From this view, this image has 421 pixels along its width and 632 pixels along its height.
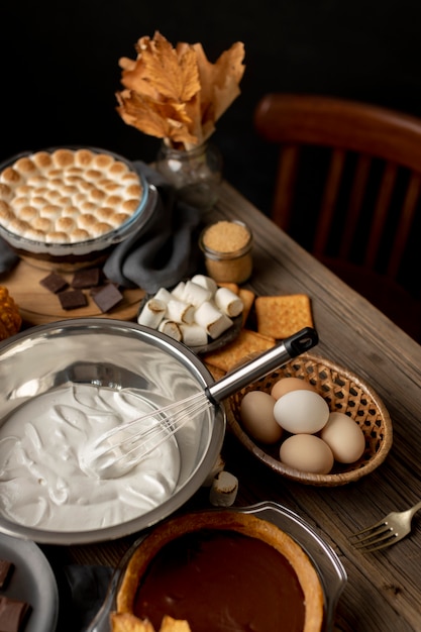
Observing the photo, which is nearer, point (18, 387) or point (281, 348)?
point (281, 348)

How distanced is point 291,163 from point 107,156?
1.53ft

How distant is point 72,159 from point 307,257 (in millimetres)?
521

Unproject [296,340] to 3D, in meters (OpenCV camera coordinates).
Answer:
(0.11, 0.03, 0.85)

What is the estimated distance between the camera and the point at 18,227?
1.24 meters

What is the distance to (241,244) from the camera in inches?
49.3

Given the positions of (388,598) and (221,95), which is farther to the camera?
(221,95)

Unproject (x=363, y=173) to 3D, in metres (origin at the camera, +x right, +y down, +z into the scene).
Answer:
(0.35, -0.33, 1.58)

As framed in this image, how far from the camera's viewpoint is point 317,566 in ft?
2.65

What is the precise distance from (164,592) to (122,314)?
1.81 ft

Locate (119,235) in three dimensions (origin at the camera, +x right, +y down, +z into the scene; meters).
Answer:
(-0.17, -0.15, 1.26)

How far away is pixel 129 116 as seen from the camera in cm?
126

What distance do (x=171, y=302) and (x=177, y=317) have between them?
3 cm

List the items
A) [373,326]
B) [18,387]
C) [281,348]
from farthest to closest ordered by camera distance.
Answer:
[373,326], [18,387], [281,348]

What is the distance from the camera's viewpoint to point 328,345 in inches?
47.4

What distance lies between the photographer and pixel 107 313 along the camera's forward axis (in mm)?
1235

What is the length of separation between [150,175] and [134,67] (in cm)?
22

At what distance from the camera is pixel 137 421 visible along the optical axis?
3.10ft

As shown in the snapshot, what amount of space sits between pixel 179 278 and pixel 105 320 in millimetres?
260

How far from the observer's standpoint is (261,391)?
42.1 inches

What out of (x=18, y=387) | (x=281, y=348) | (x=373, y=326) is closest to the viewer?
(x=281, y=348)

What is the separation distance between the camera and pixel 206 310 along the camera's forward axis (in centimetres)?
114

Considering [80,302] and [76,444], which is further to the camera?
[80,302]
